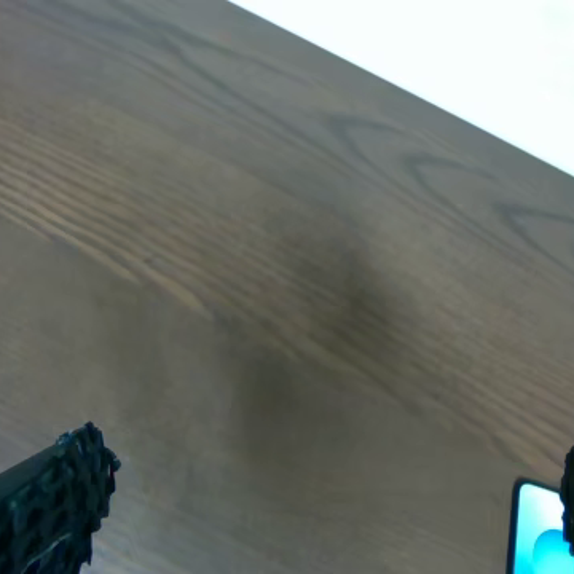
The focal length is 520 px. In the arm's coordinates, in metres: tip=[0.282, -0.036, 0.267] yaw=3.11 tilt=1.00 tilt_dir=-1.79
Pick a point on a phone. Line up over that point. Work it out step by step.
Phone: pixel (541, 550)
Where the gripper would land: (206, 548)
Error right in the picture ≈ 0.242 m
Error up in the picture ≈ 0.004 m
Picture right, in the arm's axes = (cos(yaw), sin(yaw)) = (cos(3.11), sin(3.11)) = (-1.000, 0.032)
Picture up, in the arm's axes = (-sin(yaw), cos(yaw)) = (-0.032, -1.000)
Move = error right * picture right + error up * picture up = 0.242 * (-1.000, 0.032) + 0.004 * (-0.032, -1.000) = (-0.242, 0.004) m
Target = tip + move = (0.282, -0.036) + (-0.242, 0.004) = (0.040, -0.032) m
Length of the move = sqrt((-0.242)^2 + 0.004^2) = 0.242 m
Lined up before the move (within 0.02 m)? 0.242 >= 0.02, so no
